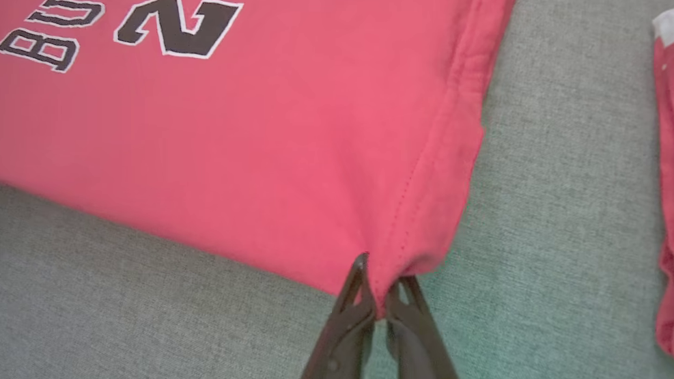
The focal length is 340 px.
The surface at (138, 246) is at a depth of 18.1 centimeters.
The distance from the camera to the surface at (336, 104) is 15.9 centimeters.
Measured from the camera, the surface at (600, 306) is 11.9 centimeters away.
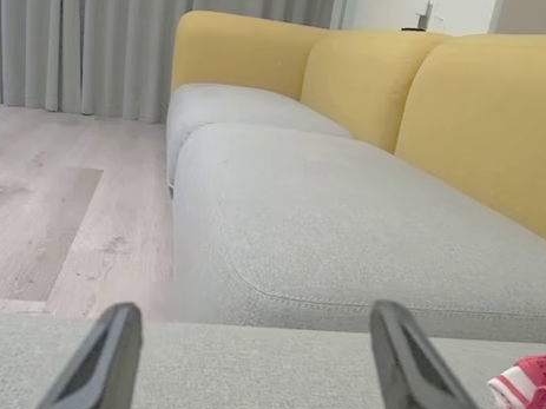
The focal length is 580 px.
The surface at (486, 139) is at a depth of 124.7 centimeters.
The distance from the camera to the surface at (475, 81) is 133.5 centimeters.
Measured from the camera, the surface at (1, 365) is 32.6 centimeters away.
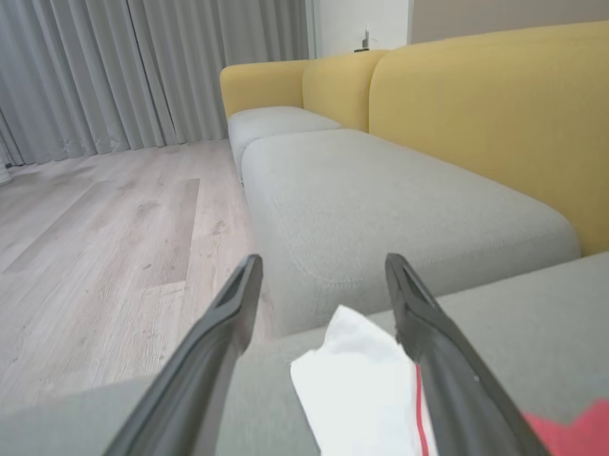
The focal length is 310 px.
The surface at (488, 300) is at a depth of 33.6 centimeters.
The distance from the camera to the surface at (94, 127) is 298.3 centimeters.
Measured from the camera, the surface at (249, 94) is 246.4 centimeters away.
